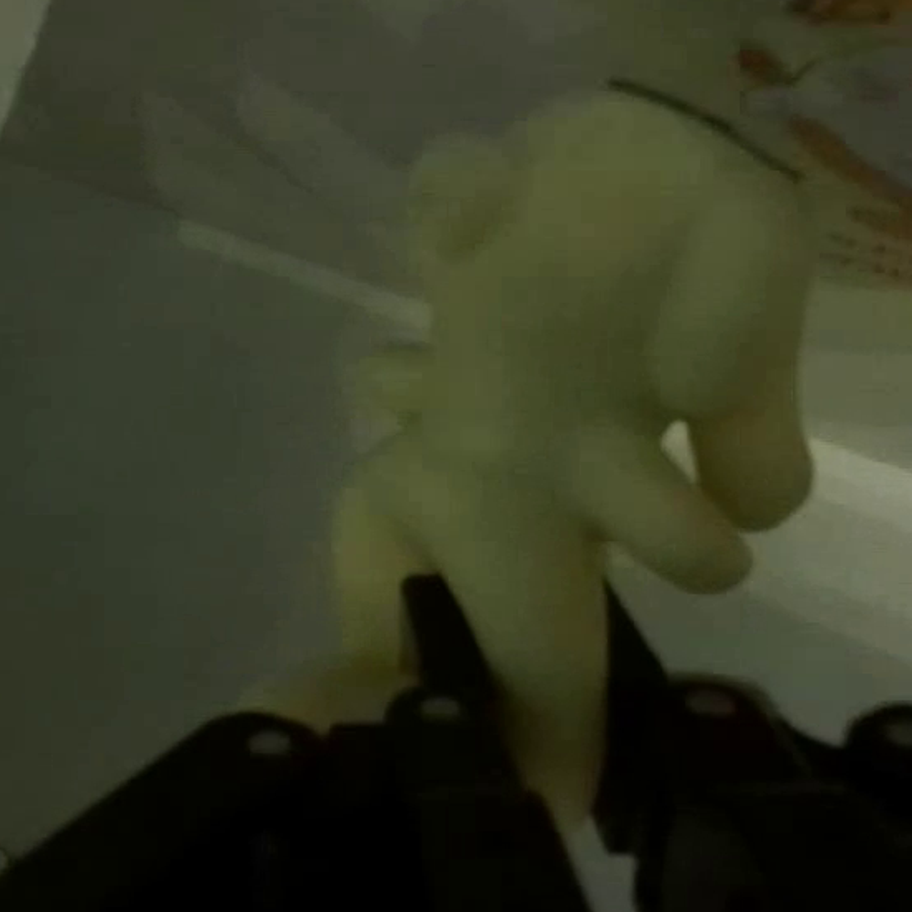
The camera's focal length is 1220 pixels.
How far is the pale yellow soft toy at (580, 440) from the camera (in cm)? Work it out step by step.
Real size ≈ 6.7 cm
Edge pixels: (508, 691), (676, 107)
Apparent size = √((676 - 508)² + (691 - 107)²) = 608 px
Distance = focal length · real size / apparent size = 1220 · 6.7 / 608 = 13.4 cm
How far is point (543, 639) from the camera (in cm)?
13.9
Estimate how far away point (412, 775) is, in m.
0.115
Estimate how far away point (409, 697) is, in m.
0.130
